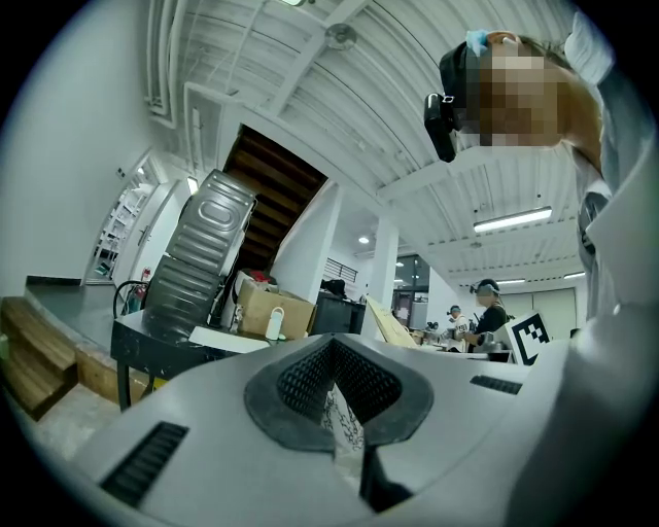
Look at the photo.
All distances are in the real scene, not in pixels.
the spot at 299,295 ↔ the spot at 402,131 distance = 2.1 m
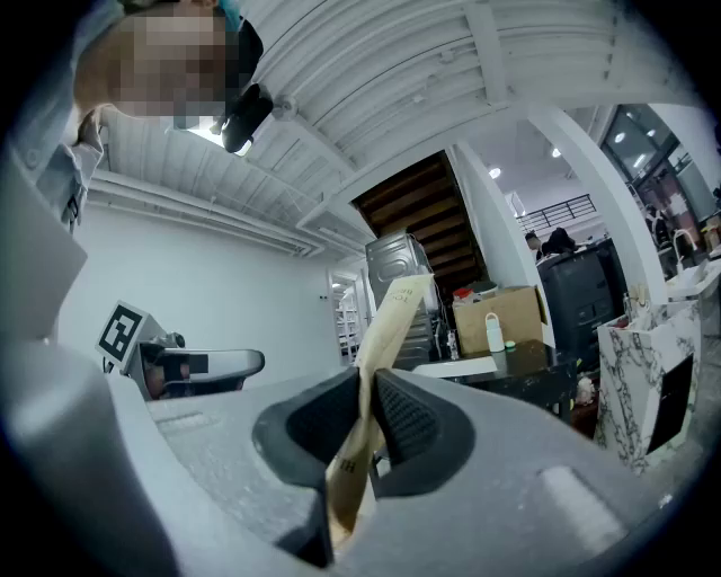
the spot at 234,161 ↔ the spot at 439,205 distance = 2.5 m
